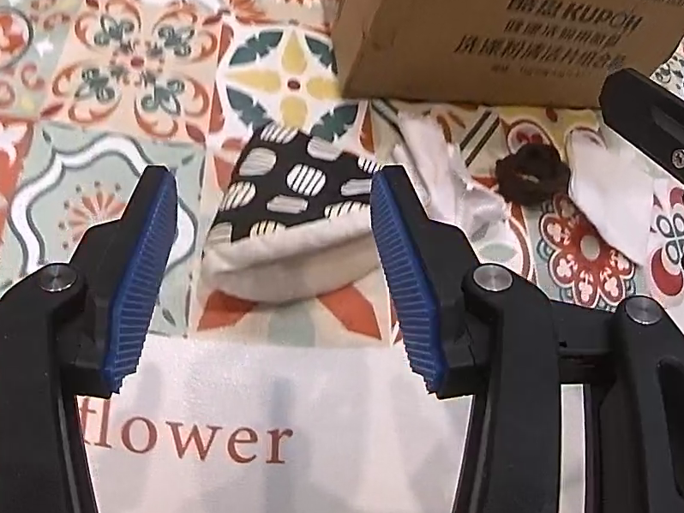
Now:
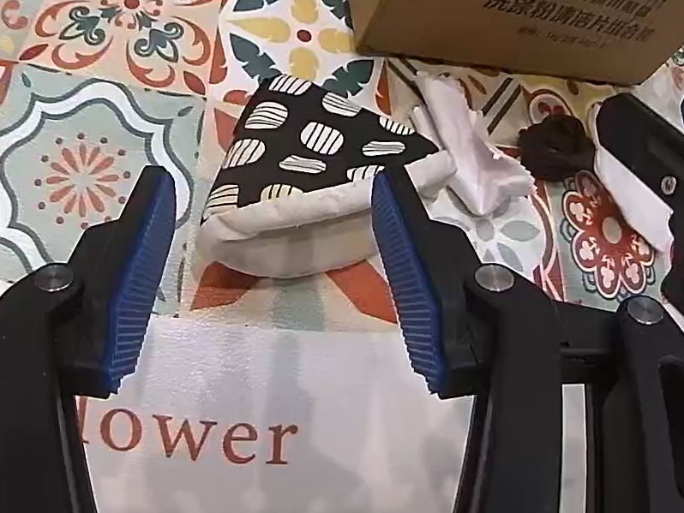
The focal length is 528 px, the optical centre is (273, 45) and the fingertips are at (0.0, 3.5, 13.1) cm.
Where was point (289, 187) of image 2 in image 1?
[274, 224]
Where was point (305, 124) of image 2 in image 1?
[292, 167]
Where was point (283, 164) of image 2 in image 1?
[270, 204]
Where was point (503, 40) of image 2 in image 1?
[478, 78]
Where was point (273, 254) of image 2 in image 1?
[267, 281]
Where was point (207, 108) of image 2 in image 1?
[207, 155]
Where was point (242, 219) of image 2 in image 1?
[235, 252]
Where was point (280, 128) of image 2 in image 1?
[269, 172]
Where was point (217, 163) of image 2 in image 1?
[216, 203]
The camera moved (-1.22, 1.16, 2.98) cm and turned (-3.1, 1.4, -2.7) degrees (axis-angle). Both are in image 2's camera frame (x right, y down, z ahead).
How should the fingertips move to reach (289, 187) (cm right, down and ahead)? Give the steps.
Match in image 1: (274, 224)
Lens distortion: small
Corrected for the turn = (274, 224) rotated by (3.1, -1.4, 2.7) degrees = (254, 192)
Shift in x = 254 - 289 = -35 px
Pixels from centre = 254 - 273 = -19 px
Depth = (focal length * move right - pixels from centre * move ahead) / shift = (528 * (-1.22) - (-19) * 2.98) / (-35) = (-644.16 - (-56.62)) / (-35) = -587.54 / (-35) = 16.8 cm
Right of the camera = (x - centre x) * depth / focal length = (289 - 273) * 16.8 / 528 = 0.5 cm
Down from the camera = (y - centre y) * depth / focal length = (187 - 45) * 16.8 / 528 = 4.5 cm
Offset = (right, down, depth) - fingertips = (0.5, 4.5, 16.8) - (0.0, 3.5, 13.1) = (0.5, 1.0, 3.7) cm
Between the fingers? no
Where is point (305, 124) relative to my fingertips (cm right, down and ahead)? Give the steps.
Match in image 1: (292, 167)
Lens distortion: small
Corrected for the turn = (292, 167) rotated by (3.1, -1.4, 2.7) degrees = (274, 138)
Shift in x = 274 - 305 = -31 px
Pixels from centre = 274 - 273 = 1 px
Depth = (focal length * move right - pixels from centre * move ahead) / shift = (528 * (-1.22) - 1 * 2.98) / (-31) = (-644.16 - 2.98) / (-31) = -647.14 / (-31) = 20.9 cm
Right of the camera = (x - centre x) * depth / focal length = (305 - 273) * 20.9 / 528 = 1.3 cm
Down from the camera = (y - centre y) * depth / focal length = (124 - 45) * 20.9 / 528 = 3.1 cm
Offset = (right, down, depth) - fingertips = (1.3, 3.1, 20.9) - (0.0, 3.5, 13.1) = (1.3, -0.4, 7.8) cm
Between the fingers? no
